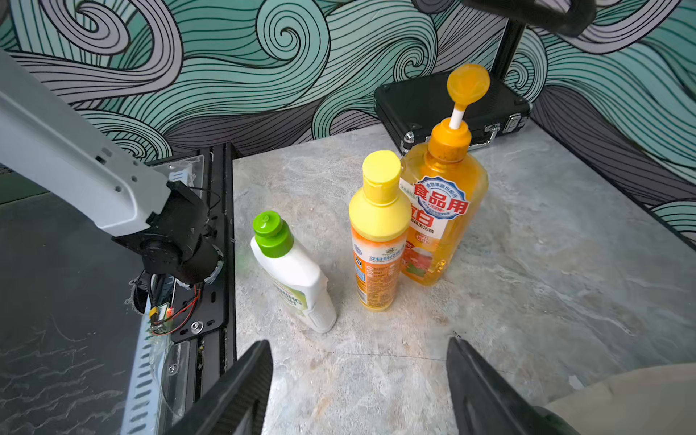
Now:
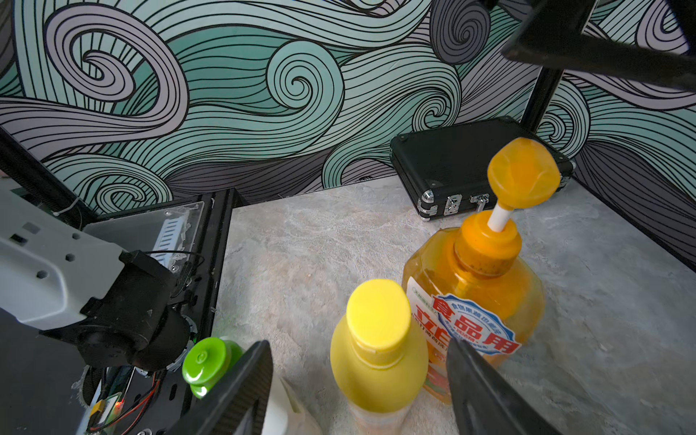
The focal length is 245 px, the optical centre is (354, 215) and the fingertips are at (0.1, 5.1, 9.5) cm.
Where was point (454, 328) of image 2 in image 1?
[428, 205]
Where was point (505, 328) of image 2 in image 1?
[459, 190]
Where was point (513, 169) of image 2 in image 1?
[462, 80]
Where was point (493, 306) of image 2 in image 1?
[453, 181]
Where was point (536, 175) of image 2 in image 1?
[475, 83]
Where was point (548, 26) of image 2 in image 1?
out of view
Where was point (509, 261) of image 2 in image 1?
[463, 148]
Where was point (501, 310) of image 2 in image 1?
[458, 184]
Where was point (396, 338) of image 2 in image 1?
[393, 176]
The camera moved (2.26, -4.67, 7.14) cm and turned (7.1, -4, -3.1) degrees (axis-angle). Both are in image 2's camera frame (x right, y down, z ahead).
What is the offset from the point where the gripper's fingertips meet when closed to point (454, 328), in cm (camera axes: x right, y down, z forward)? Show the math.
Match in image 1: (428, 205)
Lens distortion: small, but non-square pixels can throw off triangulation
Estimated depth: about 16.6 cm
Right of the camera: about 6.8 cm
Down from the camera: about 7.2 cm
Offset = (right, down, depth) - fingertips = (6.8, 7.2, 16.6) - (0.1, 5.1, 9.5) = (6.7, 2.1, 7.1) cm
Between the fingers? no
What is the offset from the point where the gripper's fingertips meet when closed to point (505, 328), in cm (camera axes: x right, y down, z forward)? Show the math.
Match in image 1: (459, 190)
Lens distortion: small, but non-square pixels can throw off triangulation
Estimated depth: about 13.6 cm
Right of the camera: about 8.4 cm
Down from the camera: about 5.9 cm
Offset = (right, down, depth) - fingertips = (8.4, 5.9, 13.6) - (0.1, 5.1, 9.5) = (8.3, 0.8, 4.1) cm
Between the fingers? no
